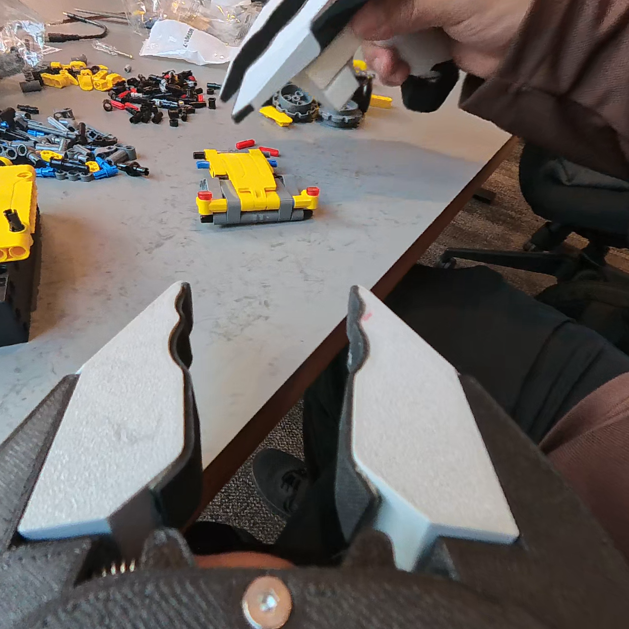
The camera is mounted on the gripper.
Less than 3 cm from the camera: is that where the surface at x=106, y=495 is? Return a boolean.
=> False
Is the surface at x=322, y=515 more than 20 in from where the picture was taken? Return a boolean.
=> False
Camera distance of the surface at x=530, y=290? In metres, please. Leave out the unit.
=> 1.379
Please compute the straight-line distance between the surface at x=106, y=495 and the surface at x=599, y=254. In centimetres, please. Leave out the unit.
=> 129.8
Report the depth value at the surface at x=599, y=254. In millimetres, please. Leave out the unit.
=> 1109
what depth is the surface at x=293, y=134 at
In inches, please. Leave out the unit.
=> 13.6
